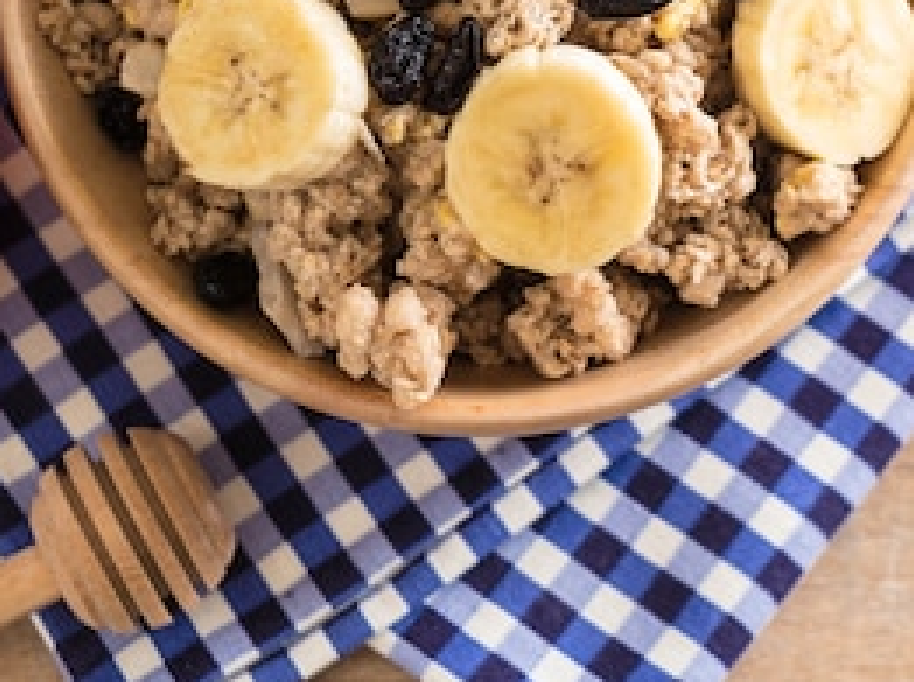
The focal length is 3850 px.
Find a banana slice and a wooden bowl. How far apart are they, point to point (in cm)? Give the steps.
Banana slice: at (555, 159), depth ~ 56.0 cm
Wooden bowl: at (120, 180), depth ~ 58.3 cm
Offset in the image plane ~ 6.7 cm
Depth offset = 58.3 - 56.0 = 2.3 cm
Total distance = sqrt(offset in the image plane**2 + depth offset**2) = sqrt(6.7**2 + 2.3**2) = 7.1 cm
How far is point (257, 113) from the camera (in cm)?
56.1
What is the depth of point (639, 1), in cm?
56.8
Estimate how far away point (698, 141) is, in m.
0.57
